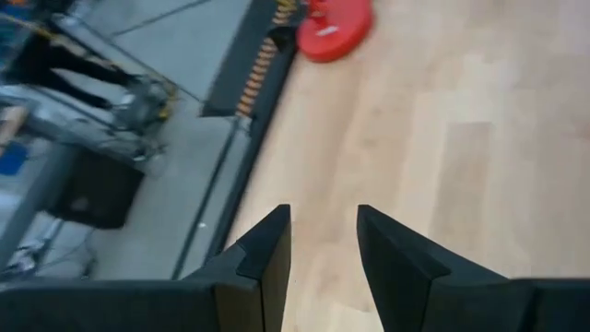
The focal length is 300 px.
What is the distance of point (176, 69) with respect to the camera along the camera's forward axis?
104.54 inches

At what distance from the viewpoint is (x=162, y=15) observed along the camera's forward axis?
341.1cm

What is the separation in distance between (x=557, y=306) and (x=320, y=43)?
0.554 meters

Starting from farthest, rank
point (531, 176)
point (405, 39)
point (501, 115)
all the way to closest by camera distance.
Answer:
point (405, 39) > point (501, 115) > point (531, 176)

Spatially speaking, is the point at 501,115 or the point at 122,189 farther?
the point at 122,189

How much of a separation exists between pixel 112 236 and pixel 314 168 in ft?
7.270

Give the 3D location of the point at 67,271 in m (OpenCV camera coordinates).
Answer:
(-1.760, 0.787, 2.261)

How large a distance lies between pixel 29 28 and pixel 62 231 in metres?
1.536

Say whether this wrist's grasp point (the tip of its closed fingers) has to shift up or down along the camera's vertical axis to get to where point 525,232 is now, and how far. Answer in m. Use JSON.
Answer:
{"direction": "down", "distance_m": 0.044}

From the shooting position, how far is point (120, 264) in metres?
1.958

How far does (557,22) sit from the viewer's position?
358 mm

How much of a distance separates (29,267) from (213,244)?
101.20 inches

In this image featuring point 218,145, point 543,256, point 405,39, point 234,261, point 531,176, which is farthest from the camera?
point 218,145

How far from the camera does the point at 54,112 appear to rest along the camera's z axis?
2.405 meters

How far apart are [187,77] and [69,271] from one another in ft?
5.812

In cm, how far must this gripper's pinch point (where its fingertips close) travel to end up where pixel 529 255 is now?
28.0

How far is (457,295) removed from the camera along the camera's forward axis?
0.165 ft

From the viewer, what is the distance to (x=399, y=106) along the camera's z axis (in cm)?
42.5

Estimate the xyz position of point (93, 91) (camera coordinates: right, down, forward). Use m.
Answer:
(-1.861, -0.704, 2.698)

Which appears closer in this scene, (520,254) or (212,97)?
(520,254)

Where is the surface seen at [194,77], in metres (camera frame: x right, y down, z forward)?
(-0.830, -0.737, 2.411)

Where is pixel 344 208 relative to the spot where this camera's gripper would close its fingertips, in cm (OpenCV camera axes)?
(5.3, 3.5, 29.4)

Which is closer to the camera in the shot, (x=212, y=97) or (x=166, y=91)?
(x=212, y=97)

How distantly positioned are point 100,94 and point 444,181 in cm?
318.0

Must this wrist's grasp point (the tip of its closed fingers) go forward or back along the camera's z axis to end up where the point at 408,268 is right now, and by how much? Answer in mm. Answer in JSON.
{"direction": "back", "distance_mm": 43}

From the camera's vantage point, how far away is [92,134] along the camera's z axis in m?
2.475

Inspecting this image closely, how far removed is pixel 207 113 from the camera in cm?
214.6
